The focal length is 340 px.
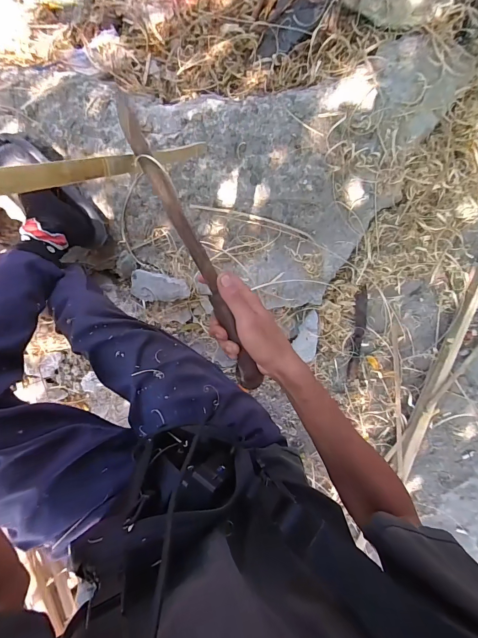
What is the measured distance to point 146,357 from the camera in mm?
568

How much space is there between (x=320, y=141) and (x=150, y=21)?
607mm

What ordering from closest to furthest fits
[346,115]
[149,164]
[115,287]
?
[149,164]
[346,115]
[115,287]

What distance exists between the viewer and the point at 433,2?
796 mm

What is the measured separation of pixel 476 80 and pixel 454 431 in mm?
905

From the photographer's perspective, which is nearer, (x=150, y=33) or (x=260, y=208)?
(x=260, y=208)

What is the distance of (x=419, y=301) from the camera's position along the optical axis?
90.5 cm

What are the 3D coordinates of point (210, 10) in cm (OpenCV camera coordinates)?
(-7.9, -85.6, 95.3)

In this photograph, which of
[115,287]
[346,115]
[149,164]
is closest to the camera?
[149,164]

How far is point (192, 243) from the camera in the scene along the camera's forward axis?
42.5 cm

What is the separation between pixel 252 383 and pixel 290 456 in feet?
0.656

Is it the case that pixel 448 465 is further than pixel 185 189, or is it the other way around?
pixel 448 465

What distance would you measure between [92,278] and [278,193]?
51.9 centimetres

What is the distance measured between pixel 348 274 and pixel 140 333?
556mm

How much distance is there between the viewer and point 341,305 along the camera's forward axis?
34.00 inches

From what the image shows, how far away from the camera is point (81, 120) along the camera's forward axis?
0.781 m

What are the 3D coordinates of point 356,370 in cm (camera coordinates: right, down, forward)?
(31.6, 14.1, 90.0)

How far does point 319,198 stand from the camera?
817 mm

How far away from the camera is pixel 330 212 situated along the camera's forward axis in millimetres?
829

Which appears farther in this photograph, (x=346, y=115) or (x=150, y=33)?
(x=150, y=33)

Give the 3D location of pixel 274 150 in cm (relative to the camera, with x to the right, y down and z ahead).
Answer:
(8.0, -38.3, 77.1)

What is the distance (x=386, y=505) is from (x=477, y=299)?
28.99 inches

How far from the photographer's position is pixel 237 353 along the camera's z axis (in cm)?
42.0
